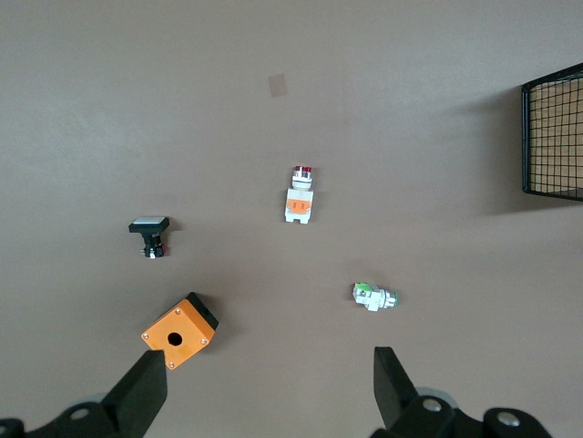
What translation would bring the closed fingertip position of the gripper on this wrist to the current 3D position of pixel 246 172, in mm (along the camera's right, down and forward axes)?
(-62, -138, 369)

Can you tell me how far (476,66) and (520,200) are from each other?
0.208 metres

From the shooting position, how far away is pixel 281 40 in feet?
1.634

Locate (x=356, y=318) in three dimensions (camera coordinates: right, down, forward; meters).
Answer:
(0.101, 0.155, 0.571)

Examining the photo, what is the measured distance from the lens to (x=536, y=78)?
49.7 cm

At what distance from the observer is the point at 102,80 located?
51.5 cm

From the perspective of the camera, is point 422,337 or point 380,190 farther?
point 422,337

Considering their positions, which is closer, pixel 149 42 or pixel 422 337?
pixel 149 42

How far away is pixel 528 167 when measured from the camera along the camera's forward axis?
20.28 inches

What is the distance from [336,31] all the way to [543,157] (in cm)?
34.8

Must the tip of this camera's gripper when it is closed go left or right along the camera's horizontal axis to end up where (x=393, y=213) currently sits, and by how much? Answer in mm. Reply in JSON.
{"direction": "right", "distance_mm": 162}

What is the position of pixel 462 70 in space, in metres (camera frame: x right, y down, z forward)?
(0.239, -0.216, 0.498)

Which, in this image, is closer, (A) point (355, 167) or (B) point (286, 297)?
(A) point (355, 167)

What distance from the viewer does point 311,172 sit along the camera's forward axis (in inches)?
20.86

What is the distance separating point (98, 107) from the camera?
52.2 centimetres

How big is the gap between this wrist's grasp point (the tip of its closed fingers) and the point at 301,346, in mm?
443

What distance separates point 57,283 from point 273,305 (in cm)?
35.7

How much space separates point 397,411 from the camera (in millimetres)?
115

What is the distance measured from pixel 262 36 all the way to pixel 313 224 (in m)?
0.280

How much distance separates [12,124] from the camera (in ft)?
1.739

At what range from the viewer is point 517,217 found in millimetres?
533

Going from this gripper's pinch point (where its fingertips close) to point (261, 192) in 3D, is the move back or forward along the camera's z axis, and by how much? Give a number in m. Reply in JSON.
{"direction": "forward", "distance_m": 0.374}

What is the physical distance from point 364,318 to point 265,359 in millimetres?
179

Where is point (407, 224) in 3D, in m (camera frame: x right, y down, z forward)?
(0.173, 0.003, 0.540)

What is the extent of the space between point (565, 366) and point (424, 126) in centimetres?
45.8
